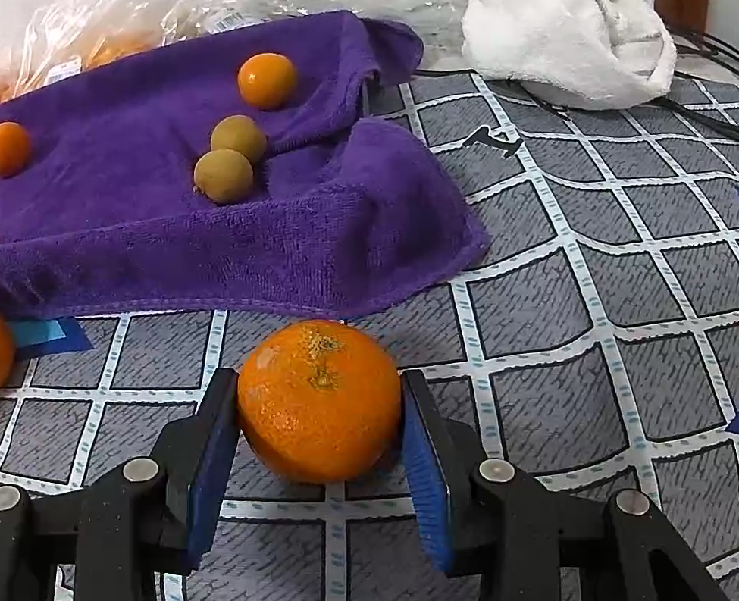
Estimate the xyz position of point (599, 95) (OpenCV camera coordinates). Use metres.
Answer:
(0.121, -0.101, 0.202)

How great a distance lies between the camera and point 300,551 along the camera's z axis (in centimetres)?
10.8

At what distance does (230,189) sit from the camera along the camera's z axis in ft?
0.62

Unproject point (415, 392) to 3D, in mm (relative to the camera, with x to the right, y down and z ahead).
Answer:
(11, 22, 108)

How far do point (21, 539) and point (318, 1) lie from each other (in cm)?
37.6

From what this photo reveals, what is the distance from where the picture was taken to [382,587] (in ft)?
0.33

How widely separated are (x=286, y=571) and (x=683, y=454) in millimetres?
111

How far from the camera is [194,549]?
6.7cm

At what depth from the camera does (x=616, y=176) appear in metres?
0.18

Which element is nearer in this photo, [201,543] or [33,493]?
[201,543]

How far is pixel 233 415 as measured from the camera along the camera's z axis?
4.01 inches

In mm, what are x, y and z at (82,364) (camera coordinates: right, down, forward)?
(-109, 27, 155)

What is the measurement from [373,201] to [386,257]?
0.02 metres

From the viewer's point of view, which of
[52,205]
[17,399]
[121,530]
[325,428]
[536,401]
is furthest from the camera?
[52,205]

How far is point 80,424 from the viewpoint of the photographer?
0.451ft

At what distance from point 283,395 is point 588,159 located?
17.6 centimetres

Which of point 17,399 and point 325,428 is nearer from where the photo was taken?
point 325,428

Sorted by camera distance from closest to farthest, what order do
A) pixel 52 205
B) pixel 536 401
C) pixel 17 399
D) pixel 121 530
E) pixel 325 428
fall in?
1. pixel 121 530
2. pixel 325 428
3. pixel 536 401
4. pixel 17 399
5. pixel 52 205

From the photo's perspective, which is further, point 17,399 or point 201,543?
point 17,399

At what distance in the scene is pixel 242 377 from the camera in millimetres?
109

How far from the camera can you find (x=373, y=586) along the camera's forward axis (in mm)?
101

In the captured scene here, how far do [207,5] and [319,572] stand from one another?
1.261 ft

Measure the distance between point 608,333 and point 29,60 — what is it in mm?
512
